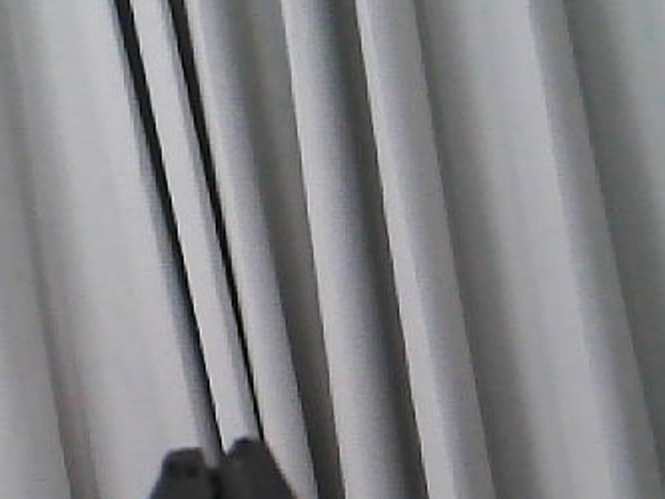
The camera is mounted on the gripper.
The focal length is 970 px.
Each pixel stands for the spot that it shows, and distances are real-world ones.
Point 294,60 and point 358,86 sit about 58 mm from each other.
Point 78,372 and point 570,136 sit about 420 mm from each other.
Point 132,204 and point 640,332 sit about 399 mm from each other.
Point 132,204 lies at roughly 772 mm from the camera.
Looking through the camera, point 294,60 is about 794 mm away.
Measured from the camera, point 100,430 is 751 mm away.
